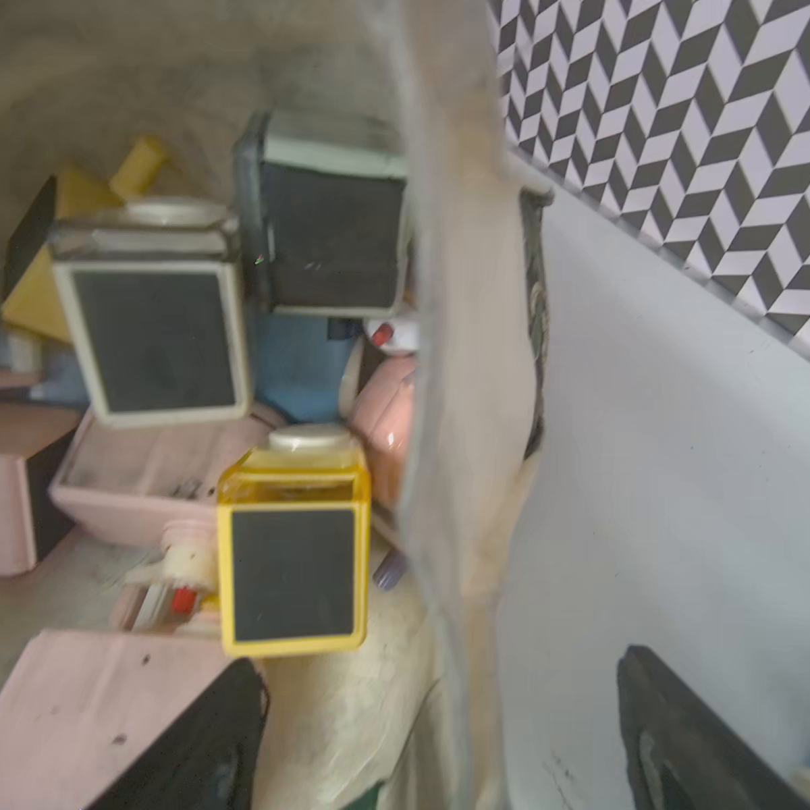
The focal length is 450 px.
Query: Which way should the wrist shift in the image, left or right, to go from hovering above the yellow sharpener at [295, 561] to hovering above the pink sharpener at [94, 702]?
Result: left
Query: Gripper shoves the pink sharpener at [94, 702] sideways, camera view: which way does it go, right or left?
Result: left
